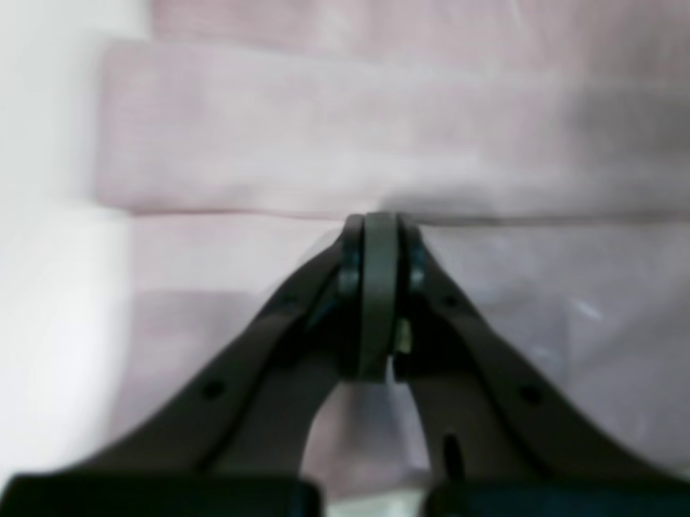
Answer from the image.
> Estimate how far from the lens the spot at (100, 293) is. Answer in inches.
Approx. 6.1 inches
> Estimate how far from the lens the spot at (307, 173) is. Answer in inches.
Approx. 6.0 inches
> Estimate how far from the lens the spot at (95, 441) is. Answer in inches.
Approx. 6.2 inches
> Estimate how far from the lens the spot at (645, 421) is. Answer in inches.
Approx. 6.2 inches
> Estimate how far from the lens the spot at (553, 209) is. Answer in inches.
Approx. 6.0 inches
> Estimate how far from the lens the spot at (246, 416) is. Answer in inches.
Approx. 2.4 inches
